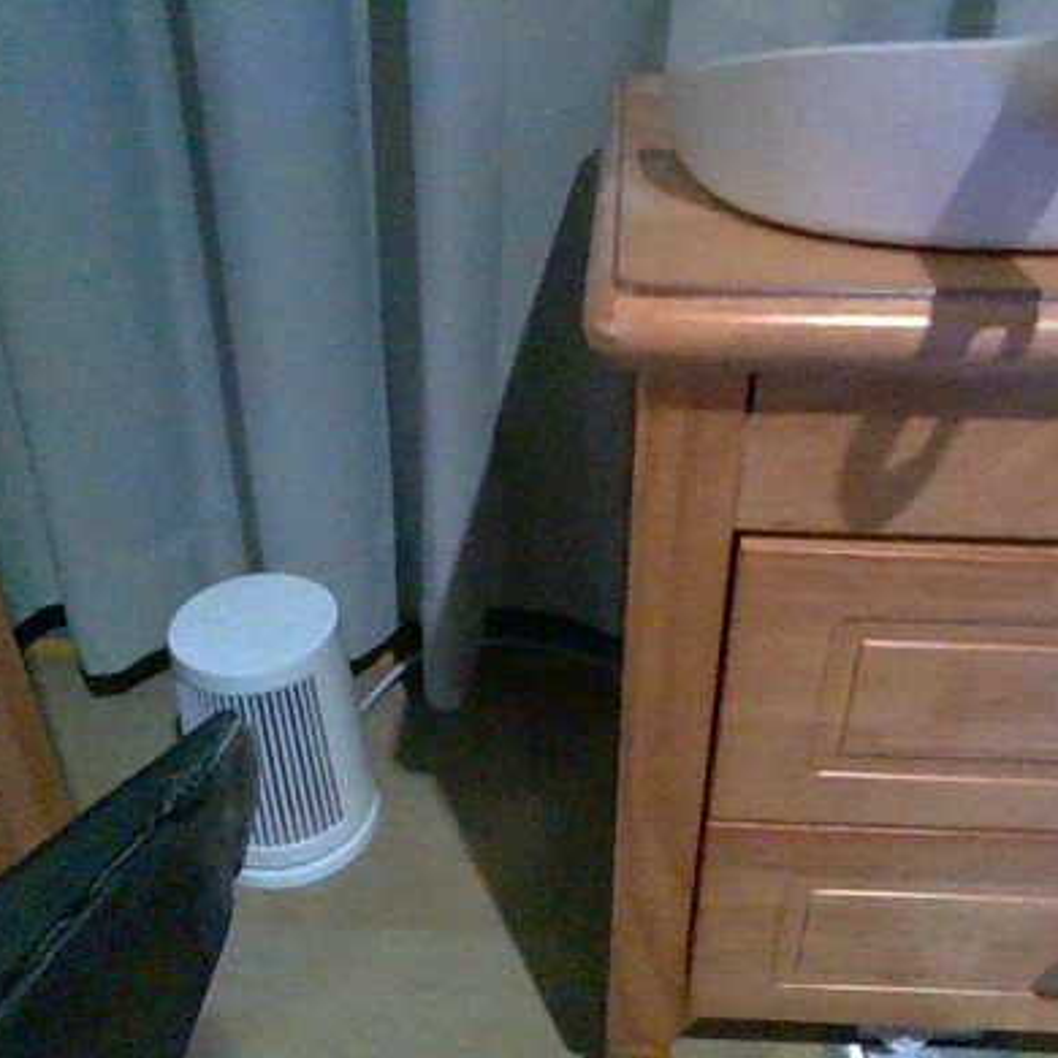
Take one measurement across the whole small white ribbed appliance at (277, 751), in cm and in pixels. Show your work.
True size ~ 22.5 cm
Edges: (239, 576), (307, 883)
Size in pixels = sqrt((307 - 239)**2 + (883 - 576)**2) = 314 px
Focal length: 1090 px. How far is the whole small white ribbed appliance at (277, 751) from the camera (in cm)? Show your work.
Distance = focal length * true size / size in pixels = 1090 * 22.5 / 314 = 78.1 cm
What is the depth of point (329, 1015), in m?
0.674
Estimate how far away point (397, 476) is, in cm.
85.9
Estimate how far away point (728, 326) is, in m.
0.326
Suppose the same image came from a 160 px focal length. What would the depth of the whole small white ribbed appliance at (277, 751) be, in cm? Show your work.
Distance = focal length * true size / size in pixels = 160 * 22.5 / 314 = 11.5 cm
